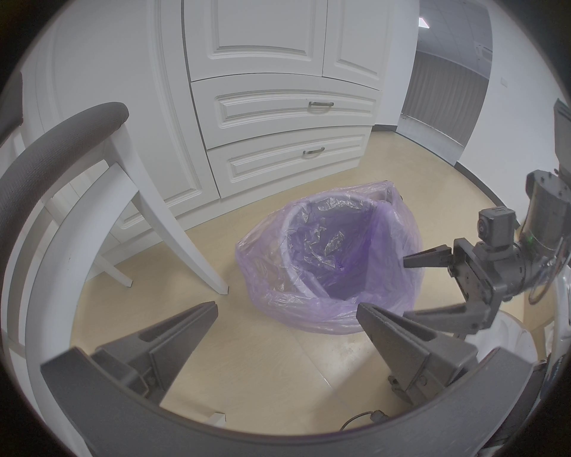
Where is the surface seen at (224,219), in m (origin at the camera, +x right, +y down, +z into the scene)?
(-0.228, -0.036, 0.565)

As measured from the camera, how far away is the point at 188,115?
0.28 metres

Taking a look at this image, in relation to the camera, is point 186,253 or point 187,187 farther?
point 187,187

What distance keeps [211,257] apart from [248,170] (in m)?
0.31

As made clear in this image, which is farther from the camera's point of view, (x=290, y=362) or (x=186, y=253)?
(x=290, y=362)

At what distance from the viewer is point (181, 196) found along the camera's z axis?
1.390 feet

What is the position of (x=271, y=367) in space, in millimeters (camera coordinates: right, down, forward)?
(-31, 317, 278)

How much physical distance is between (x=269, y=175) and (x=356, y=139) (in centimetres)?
49.1

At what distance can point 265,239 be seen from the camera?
0.21m

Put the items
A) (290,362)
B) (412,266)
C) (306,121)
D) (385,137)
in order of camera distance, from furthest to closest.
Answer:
1. (385,137)
2. (306,121)
3. (290,362)
4. (412,266)

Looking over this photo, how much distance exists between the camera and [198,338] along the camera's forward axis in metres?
0.07

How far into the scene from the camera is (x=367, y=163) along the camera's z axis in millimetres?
899

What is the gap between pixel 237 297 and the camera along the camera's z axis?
1.271 ft

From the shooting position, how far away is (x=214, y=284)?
0.33 m

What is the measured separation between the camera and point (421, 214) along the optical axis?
60.9 cm

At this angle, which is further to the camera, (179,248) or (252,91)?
(252,91)

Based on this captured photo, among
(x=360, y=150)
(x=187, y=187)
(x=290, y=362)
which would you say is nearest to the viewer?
(x=290, y=362)

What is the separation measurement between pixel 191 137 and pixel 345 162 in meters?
0.72

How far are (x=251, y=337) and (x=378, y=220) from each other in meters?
0.38

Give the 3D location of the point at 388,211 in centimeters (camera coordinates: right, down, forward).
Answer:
(17.6, -3.1, 23.0)

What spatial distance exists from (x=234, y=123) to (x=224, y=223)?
34.1 centimetres

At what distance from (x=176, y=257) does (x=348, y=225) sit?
53.7 cm

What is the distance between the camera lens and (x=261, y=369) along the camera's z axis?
27.4cm
